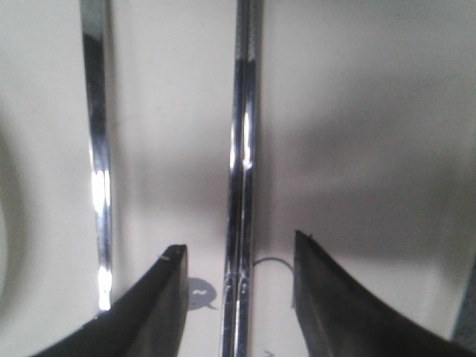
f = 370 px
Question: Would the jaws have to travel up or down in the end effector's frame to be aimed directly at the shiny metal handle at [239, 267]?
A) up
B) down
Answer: B

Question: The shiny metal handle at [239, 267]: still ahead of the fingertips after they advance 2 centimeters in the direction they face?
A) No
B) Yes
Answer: B

